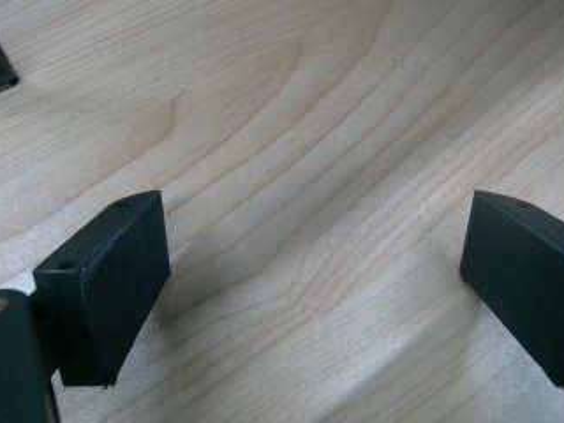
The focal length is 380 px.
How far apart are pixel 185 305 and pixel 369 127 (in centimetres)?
9.3

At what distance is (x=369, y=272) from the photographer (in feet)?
0.427

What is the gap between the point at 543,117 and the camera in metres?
0.150

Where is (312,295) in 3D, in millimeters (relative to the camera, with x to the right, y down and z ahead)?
(10, 28, 127)

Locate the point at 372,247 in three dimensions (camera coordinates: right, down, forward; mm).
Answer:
(31, 13, 133)

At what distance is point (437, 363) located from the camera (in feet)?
0.385

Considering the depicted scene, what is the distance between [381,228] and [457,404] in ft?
0.191

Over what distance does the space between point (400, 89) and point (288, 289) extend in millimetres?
93

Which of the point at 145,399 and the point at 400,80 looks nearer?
the point at 145,399

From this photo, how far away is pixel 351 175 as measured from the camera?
141mm

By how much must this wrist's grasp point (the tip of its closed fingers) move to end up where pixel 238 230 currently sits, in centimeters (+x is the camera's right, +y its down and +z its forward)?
(-2.5, -0.1, 2.0)

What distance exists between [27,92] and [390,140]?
14.5cm

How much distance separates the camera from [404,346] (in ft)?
0.397

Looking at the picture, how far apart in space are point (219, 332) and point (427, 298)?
69 mm

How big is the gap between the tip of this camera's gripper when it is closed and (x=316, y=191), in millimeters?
29

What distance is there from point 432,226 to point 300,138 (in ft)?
0.190

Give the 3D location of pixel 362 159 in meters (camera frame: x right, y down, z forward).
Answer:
(0.030, -0.019, 0.143)

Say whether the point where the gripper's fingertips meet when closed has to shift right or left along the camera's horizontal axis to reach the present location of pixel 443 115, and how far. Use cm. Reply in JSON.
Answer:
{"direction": "right", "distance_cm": 5.3}

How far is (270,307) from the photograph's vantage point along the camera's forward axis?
0.126 metres

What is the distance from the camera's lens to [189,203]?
5.31 inches

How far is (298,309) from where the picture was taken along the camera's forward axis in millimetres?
126

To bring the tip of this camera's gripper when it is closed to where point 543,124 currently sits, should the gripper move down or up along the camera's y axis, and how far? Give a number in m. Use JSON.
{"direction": "up", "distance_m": 0.042}

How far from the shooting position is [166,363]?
11.8cm
